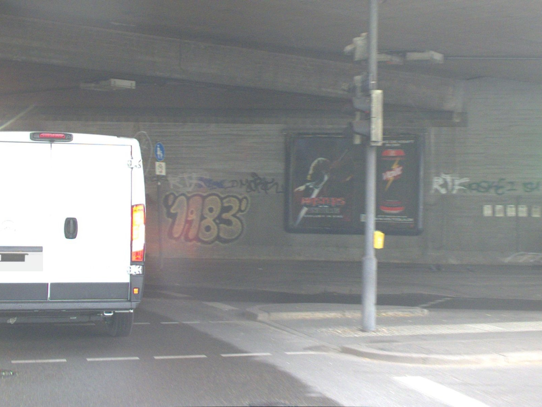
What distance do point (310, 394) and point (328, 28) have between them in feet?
35.1

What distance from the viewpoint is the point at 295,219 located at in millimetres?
32394

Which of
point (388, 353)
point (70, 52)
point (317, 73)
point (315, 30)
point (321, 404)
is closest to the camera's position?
point (321, 404)

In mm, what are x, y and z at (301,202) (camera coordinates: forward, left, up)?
(32345, -855, 16)

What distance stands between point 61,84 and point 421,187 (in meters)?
10.2

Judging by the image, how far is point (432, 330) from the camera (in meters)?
13.7

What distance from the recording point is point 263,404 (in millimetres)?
8451

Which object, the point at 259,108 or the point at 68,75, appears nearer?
the point at 68,75

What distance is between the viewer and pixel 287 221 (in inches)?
1281

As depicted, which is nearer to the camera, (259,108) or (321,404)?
(321,404)

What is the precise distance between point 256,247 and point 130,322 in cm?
2054

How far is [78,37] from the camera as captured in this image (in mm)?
23546

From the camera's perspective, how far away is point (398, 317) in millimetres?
15185

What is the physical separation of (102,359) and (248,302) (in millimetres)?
7415

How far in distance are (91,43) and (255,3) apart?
315 inches

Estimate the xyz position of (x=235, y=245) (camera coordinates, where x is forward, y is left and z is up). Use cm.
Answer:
(3292, 100, -118)

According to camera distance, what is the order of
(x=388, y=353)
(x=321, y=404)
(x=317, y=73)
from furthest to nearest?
(x=317, y=73) > (x=388, y=353) > (x=321, y=404)

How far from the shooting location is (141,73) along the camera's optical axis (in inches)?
970

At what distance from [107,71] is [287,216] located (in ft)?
31.3

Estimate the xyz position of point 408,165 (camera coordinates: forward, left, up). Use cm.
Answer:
(3171, -375, 105)

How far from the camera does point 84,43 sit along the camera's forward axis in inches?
931

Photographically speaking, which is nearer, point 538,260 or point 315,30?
point 315,30

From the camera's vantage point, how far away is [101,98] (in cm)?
3106
